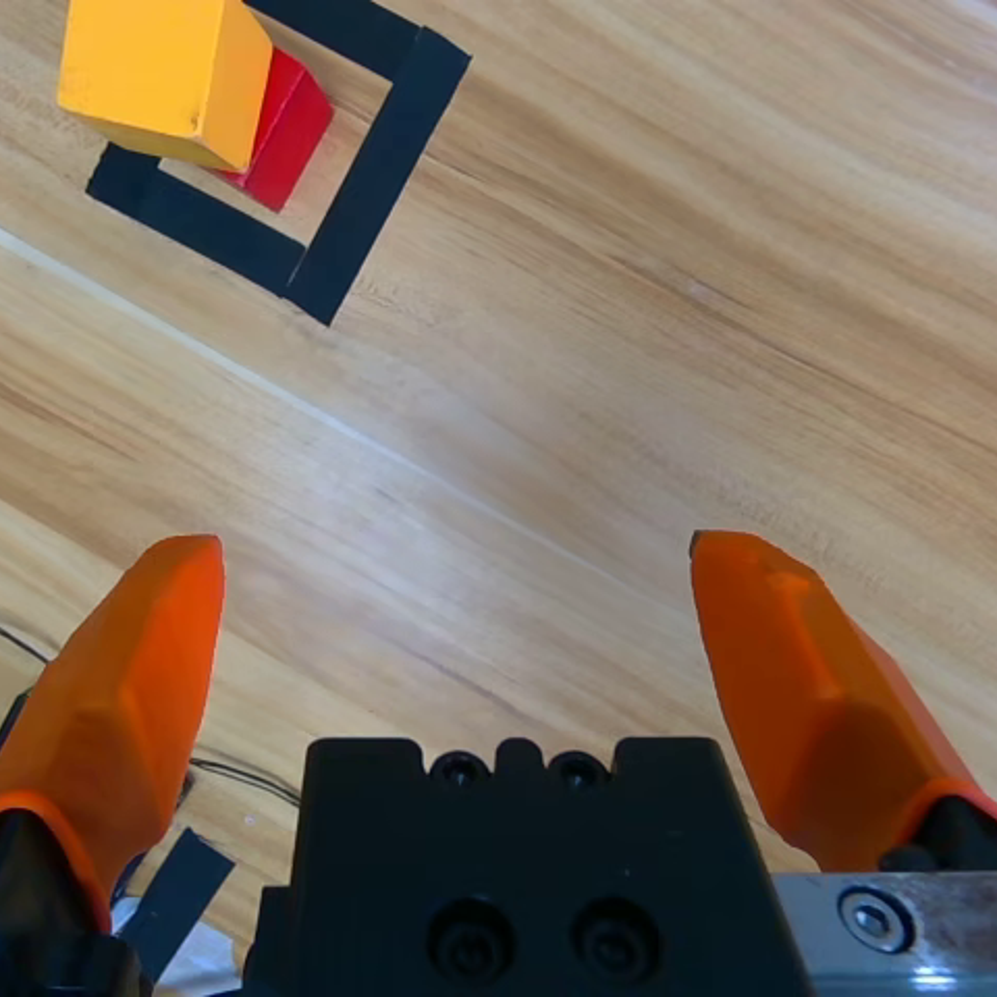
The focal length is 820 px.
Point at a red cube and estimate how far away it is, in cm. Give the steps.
Position in the image: (298, 113)
Opposite edges: (249, 191), (308, 73)
Apparent size = √((308 - 249)² + (191 - 73)²) = 132 px
True size ≈ 3.9 cm
Depth = focal length · true size / apparent size = 820 · 3.9 / 132 = 24.2 cm
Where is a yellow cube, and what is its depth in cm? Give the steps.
Position in the image: (165, 73)
Opposite edges: (63, 61), (265, 89)
Apparent size = √((265 - 63)² + (89 - 61)²) = 204 px
True size ≈ 5.4 cm
Depth = focal length · true size / apparent size = 820 · 5.4 / 204 = 21.7 cm
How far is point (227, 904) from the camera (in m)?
0.329
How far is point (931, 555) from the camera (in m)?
0.281
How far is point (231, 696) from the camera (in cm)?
31.6
